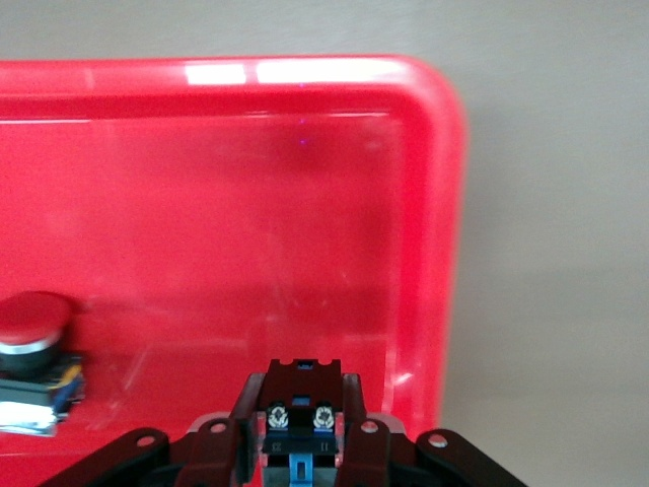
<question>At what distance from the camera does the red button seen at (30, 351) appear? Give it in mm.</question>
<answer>about 202 mm</answer>
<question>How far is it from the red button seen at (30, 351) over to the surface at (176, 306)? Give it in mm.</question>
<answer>about 74 mm</answer>
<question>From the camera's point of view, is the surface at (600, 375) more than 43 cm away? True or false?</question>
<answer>false</answer>
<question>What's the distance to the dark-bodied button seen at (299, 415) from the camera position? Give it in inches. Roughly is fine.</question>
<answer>about 5 in</answer>
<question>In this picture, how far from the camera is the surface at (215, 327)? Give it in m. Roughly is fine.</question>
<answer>about 0.24 m</answer>
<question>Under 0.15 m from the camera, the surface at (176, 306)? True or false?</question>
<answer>false</answer>
